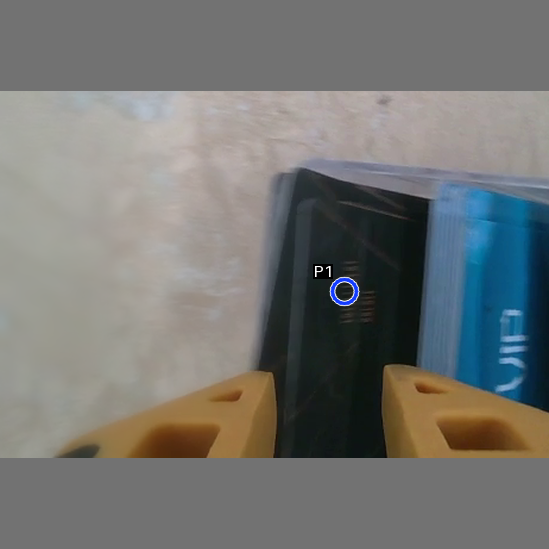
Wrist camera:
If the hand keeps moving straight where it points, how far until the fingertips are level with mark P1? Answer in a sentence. Measured along the approach axis, the fingertips are short of mark P1 by 1.6 cm.
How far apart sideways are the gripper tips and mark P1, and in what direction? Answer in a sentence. The sideways correction needed to align the end effector with mark P1 is 0.4 cm to the right.
